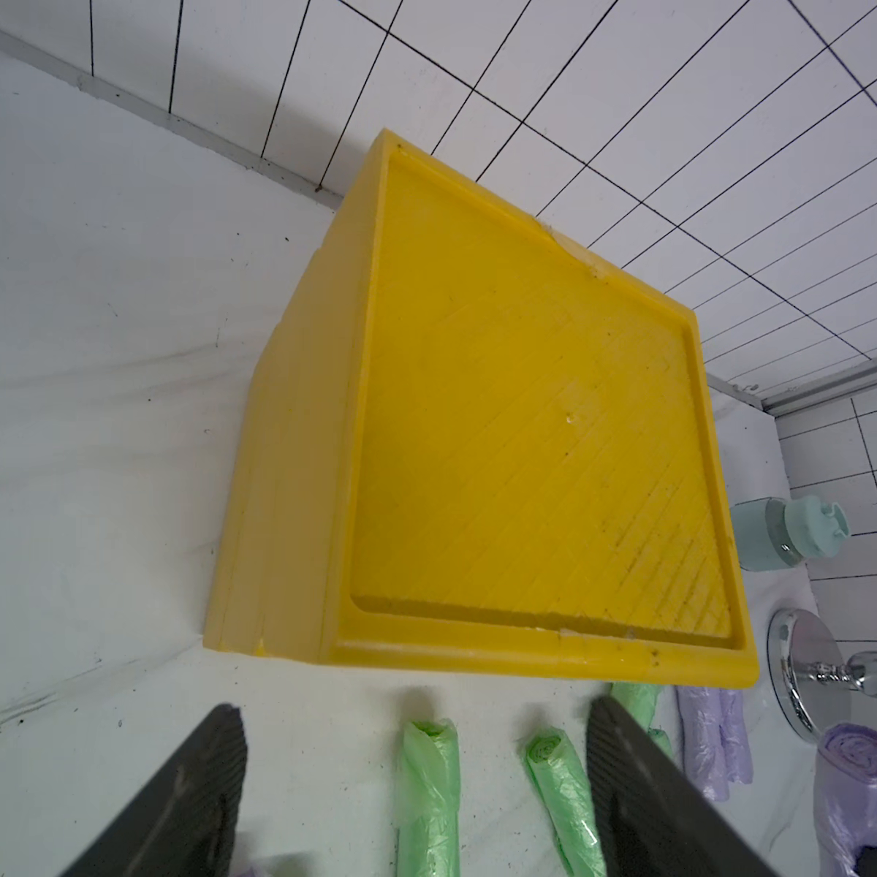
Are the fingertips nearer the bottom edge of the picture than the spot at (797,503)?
yes

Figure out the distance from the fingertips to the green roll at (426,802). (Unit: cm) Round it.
28

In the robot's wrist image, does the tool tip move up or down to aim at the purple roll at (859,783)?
down

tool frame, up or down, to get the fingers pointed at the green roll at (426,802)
down

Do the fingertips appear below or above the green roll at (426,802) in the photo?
above

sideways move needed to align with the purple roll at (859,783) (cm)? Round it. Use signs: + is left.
-23

